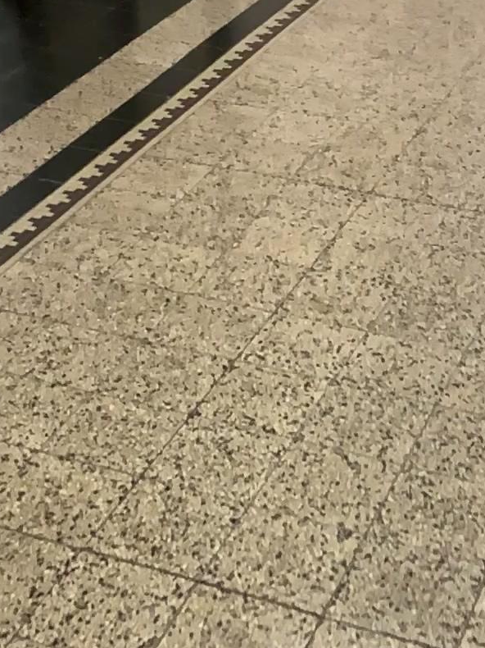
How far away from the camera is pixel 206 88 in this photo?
3.76 metres

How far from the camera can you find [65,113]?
360cm

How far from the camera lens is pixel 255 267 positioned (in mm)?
2845

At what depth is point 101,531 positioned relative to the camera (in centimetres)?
208

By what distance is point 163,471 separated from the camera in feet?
7.28

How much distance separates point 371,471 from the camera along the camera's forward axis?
2209 millimetres

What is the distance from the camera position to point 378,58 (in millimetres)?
3964

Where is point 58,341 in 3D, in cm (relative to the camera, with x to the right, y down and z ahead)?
(-36, 4, 259)

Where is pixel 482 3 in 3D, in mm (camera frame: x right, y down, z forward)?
(795, -1056, 4419)

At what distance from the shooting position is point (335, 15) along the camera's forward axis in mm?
4328

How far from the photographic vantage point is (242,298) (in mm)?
2729

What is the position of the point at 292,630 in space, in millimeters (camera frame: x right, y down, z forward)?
(72, 446, 1877)
